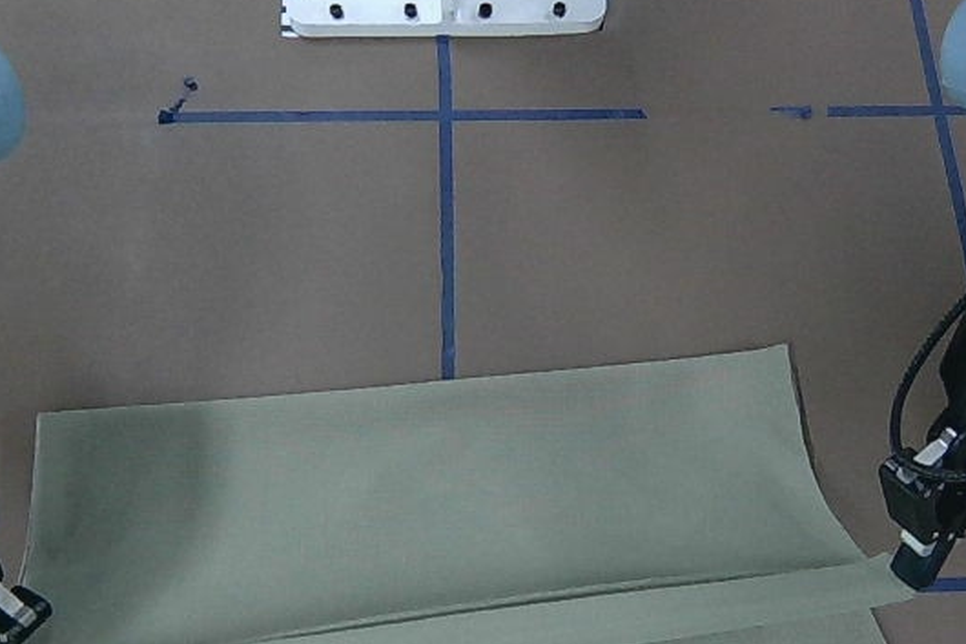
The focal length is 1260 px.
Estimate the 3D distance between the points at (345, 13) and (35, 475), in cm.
44.5
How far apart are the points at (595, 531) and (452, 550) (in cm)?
9.6
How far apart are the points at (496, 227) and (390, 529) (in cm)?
26.3
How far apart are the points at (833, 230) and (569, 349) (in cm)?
23.2
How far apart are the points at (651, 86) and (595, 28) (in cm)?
6.9
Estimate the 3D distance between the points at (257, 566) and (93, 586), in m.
0.102
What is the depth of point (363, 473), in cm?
85.4
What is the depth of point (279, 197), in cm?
96.0
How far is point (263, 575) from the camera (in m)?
0.811
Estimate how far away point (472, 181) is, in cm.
97.2
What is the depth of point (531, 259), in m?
0.950
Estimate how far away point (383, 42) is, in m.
1.021
